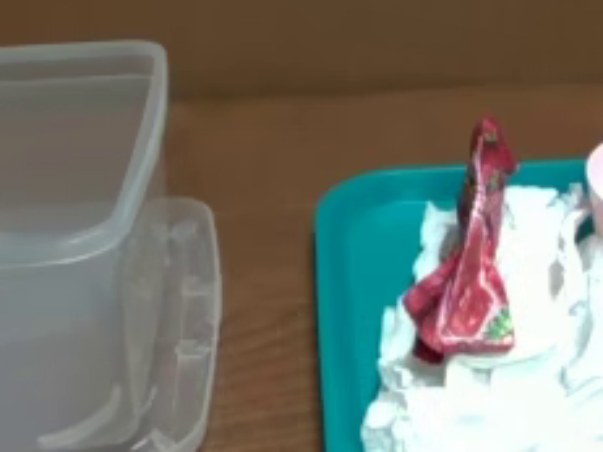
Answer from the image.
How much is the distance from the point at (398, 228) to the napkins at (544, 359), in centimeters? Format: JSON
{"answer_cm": 14.0}
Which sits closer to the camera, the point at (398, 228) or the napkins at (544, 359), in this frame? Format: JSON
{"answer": "napkins at (544, 359)"}
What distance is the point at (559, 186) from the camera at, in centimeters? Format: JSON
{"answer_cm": 46.9}
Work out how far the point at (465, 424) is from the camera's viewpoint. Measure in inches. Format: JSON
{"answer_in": 12.0}
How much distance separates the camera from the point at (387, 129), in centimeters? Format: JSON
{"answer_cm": 55.9}
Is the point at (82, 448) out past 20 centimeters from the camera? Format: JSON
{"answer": true}
